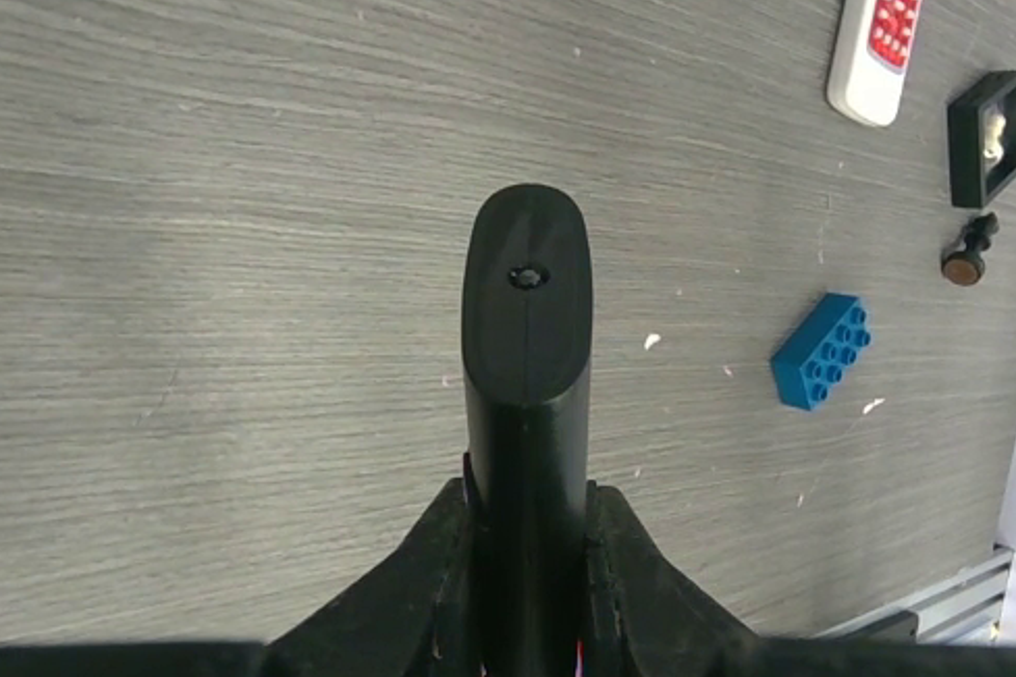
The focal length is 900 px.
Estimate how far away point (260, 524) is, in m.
0.295
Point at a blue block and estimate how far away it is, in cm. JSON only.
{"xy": [815, 358], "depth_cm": 47.9}
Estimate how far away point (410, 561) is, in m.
0.104
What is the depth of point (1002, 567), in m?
0.809
